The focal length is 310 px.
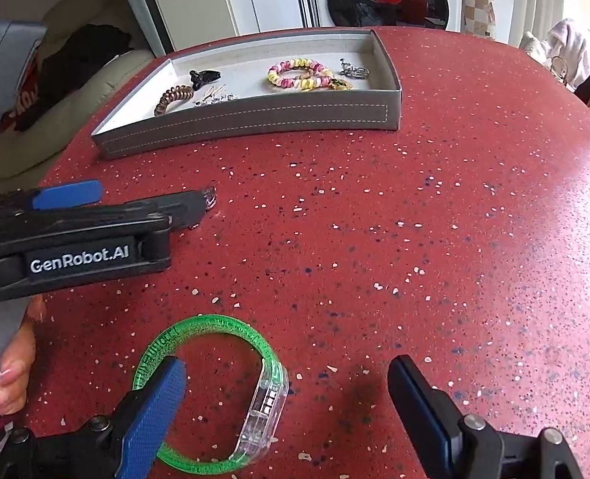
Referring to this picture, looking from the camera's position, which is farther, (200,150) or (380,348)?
(200,150)

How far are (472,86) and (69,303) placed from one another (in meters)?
0.438

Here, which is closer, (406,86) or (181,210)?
(181,210)

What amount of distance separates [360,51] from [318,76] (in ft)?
0.375

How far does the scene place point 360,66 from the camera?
312 millimetres

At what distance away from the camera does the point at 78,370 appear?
141mm

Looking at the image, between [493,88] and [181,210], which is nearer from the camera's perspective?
[181,210]

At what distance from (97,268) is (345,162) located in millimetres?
170

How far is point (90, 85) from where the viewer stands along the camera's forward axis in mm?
791

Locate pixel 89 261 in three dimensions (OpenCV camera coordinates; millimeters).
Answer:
(-73, 6, 91)

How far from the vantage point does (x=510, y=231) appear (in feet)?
0.518

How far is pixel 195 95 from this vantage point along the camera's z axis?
1.061ft

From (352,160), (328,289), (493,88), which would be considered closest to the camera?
(328,289)

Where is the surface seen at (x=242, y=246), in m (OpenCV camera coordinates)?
(-0.030, 0.004, 0.176)

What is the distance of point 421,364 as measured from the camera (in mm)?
122

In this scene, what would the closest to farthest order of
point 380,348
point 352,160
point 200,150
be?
point 380,348 < point 352,160 < point 200,150

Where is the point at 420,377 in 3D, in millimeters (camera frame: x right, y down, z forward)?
(43, 45, 90)

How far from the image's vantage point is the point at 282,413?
117mm

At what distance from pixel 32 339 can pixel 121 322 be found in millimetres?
59

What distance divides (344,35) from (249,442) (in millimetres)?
427

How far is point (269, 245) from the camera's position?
0.174m

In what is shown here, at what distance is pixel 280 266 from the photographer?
0.165m
